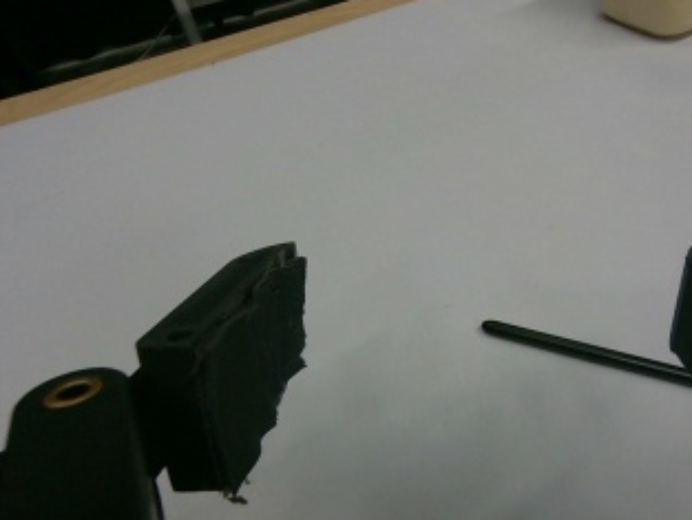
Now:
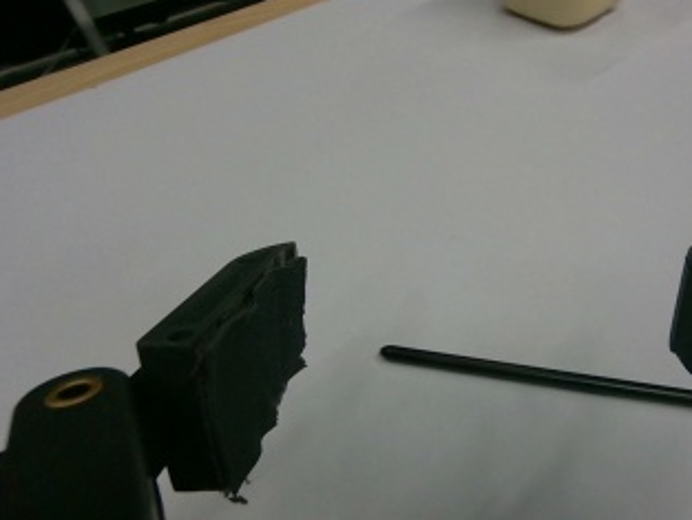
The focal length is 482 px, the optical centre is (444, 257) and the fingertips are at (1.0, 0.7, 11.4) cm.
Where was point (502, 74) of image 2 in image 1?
[600, 77]
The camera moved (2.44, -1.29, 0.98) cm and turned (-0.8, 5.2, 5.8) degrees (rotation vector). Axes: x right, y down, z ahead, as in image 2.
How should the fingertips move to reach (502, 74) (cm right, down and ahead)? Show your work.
Same point in image 1: (600, 77)
Lens distortion: small
Corrected for the turn = (600, 77) rotated by (0.8, -5.2, -5.8) degrees = (535, 61)
Shift in x = 535 − 502 = 33 px
Pixels from centre = 535 − 444 = 91 px
Depth = (focal length × move right − pixels from centre × move ahead) / shift = (482 × 2.44 − 91 × 0.98) / 33 = (1176.08 − 89.18) / 33 = 1086.9 / 33 = 32.9 cm
Right of the camera = (x − centre x) × depth / focal length = (502 − 444) × 32.9 / 482 = 4.0 cm
Down from the camera = (y − centre y) × depth / focal length = (74 − 257) × 32.9 / 482 = -12.5 cm
From the fingertips = (right, down, depth) − fingertips = (4.0, -12.5, 32.9) − (1.0, 0.7, 11.4) = (3.0, -13.2, 21.5) cm
Between the fingers? no
